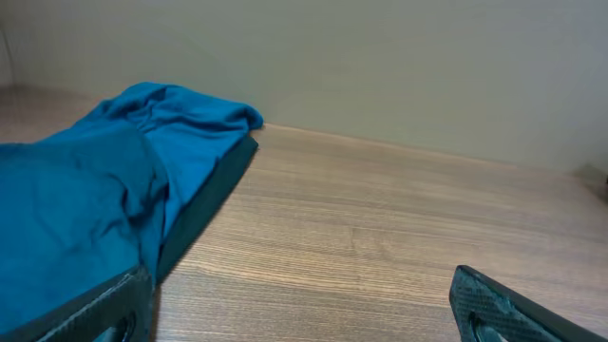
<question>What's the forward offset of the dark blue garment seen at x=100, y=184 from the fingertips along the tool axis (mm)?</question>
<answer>196 mm.</answer>
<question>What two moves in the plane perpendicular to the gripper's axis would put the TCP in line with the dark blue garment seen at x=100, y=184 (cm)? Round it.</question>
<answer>20 cm left, 7 cm down.</answer>
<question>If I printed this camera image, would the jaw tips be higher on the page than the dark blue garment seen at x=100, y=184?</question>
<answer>No.</answer>
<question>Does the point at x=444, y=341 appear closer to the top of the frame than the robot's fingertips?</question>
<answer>No.</answer>
